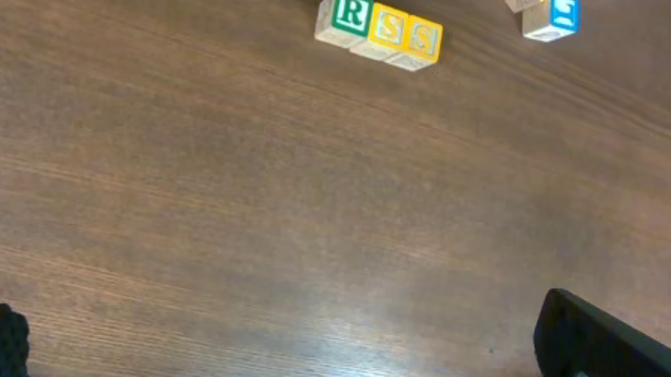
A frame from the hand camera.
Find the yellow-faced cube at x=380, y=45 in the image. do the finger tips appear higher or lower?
lower
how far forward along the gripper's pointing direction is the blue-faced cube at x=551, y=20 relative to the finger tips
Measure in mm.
about 346 mm
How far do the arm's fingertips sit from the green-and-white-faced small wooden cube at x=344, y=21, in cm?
about 29.0 cm
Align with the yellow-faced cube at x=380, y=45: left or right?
right
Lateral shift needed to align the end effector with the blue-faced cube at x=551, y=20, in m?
right by 0.240 m
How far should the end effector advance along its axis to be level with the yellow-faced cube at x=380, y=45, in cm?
about 28.8 cm
